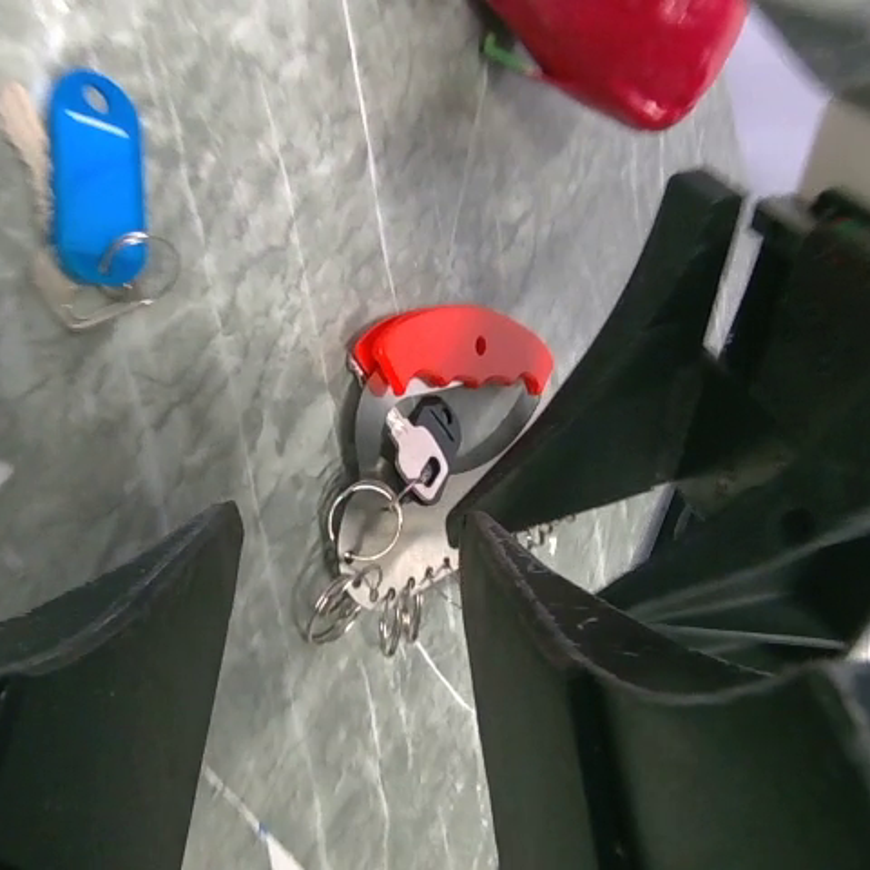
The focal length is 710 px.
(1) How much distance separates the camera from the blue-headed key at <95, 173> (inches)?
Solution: ~6.2 in.
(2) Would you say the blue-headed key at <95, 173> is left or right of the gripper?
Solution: Left.
